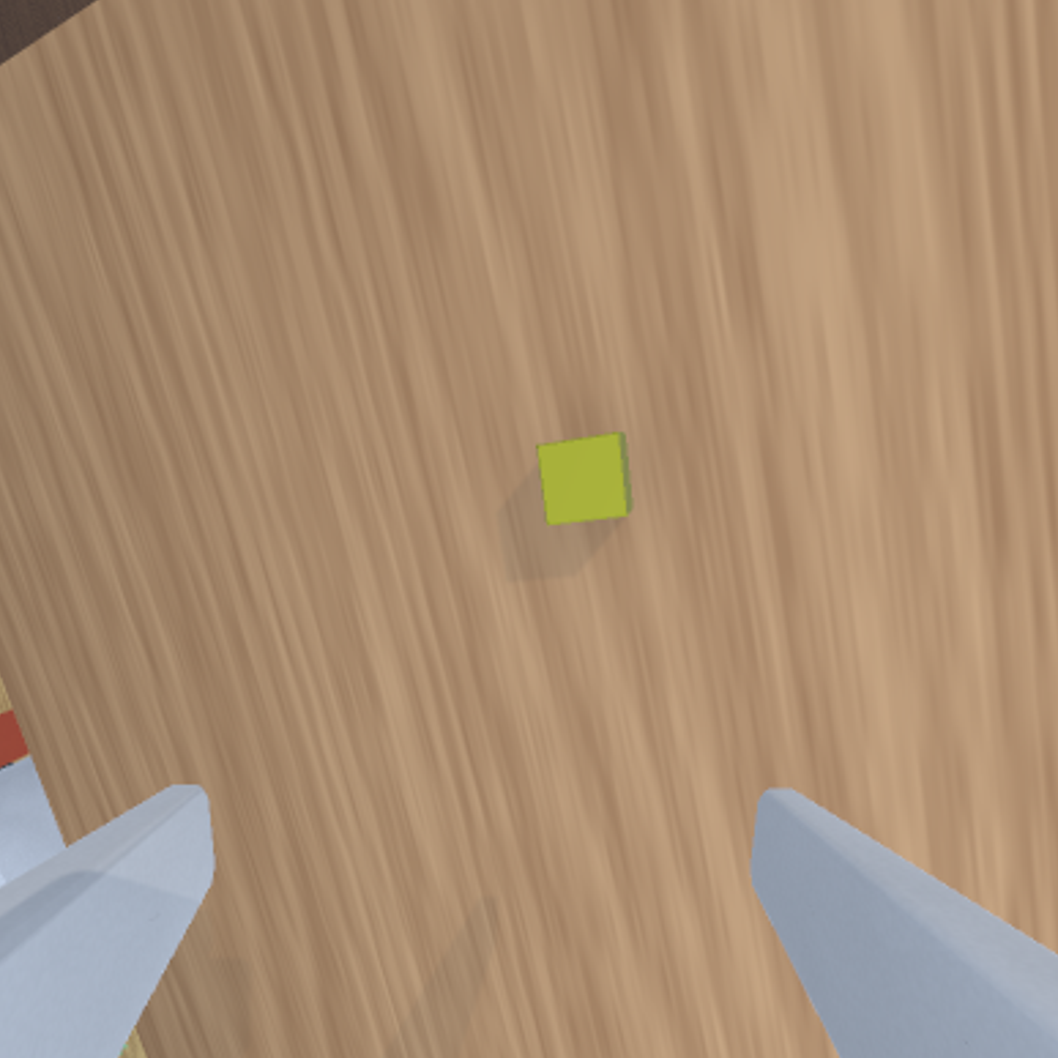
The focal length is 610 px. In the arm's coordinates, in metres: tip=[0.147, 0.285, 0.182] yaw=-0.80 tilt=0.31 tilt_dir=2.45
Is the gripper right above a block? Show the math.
Block: pixel (586, 479)
Going straight down, the gripper lands at: (585, 636)
Offset right in the image ≈ 0.001 m
Offset up in the image ≈ 0.053 m
Image right, in the arm's axes = (cos(yaw), sin(yaw)) = (cos(-0.80), sin(-0.80)) = (0.697, -0.717)
Image up, in the arm's axes = (-sin(yaw), cos(yaw)) = (0.717, 0.697)
Move = offset right × image right + offset up × image up = 0.001 × (0.697, -0.717) + 0.053 × (0.717, 0.697) = (0.039, 0.036) m
Goal = tip + move = (0.147, 0.285) + (0.039, 0.036) = (0.186, 0.321) m
Distance to move = √(0.039² + 0.036²) = 0.053 m
Lined up (within 0.02 m)? 0.053 ≥ 0.02, so no
